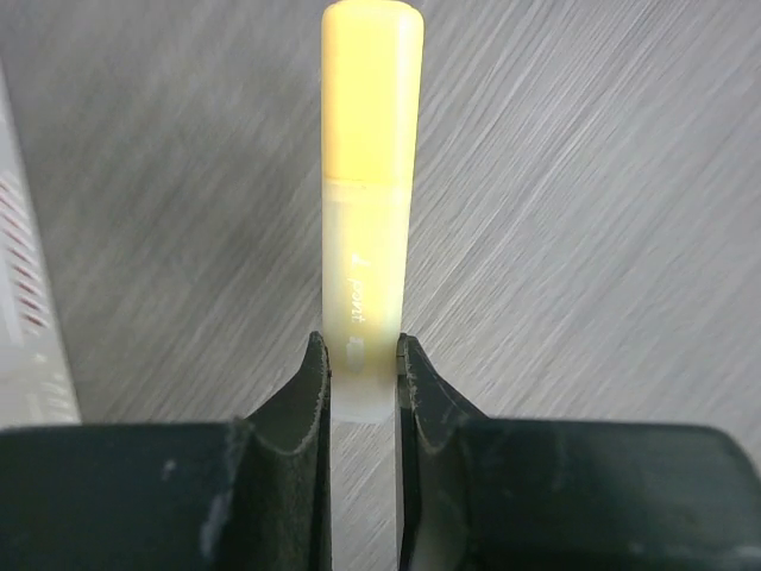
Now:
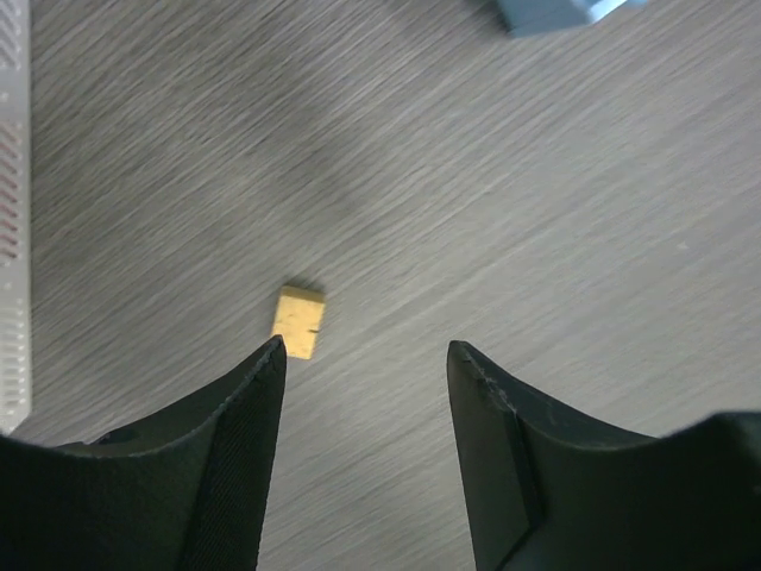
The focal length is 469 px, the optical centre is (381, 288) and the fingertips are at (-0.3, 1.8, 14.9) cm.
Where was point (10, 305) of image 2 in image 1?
[49, 380]
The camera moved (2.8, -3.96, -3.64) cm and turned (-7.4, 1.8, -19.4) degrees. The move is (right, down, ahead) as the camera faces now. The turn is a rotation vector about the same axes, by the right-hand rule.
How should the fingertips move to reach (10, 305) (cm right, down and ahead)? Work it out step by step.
In image 1: (49, 380)
Lens distortion: small
With the camera's turn undone = (49, 380) rotated by (7.4, -1.8, 19.4) degrees = (25, 201)
Parallax in y = 201 - 305 = -104 px
Pixels from centre = 201 - 288 = -87 px
Depth = (focal length * move down - pixels from centre * move ahead) / parallax = (469 * (-3.96) - (-87) * (-3.64)) / (-104) = (-1857.24 - 316.68) / (-104) = -2173.92 / (-104) = 20.9 cm
Right of the camera: about -16.8 cm
Down from the camera: about 0.8 cm
Offset = (right, down, depth) - fingertips = (-16.8, 0.8, 20.9) - (-0.3, 1.8, 14.9) = (-16.5, -1.0, 6.0) cm
Between the fingers? no
